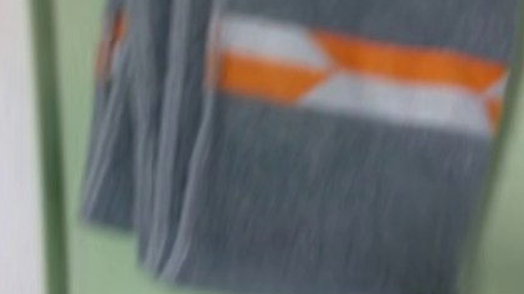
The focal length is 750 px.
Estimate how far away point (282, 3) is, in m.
0.307
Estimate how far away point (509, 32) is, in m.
0.319
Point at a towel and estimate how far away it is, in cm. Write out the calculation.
Pixel: (364, 25)
Edge pixels: (209, 67), (500, 119)
Apparent size = √((500 - 209)² + (119 - 67)²) = 296 px
Real size ≈ 12.7 cm
Distance from the camera = focal length × real size / apparent size = 750 × 12.7 / 296 = 32.2 cm
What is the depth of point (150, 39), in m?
0.307
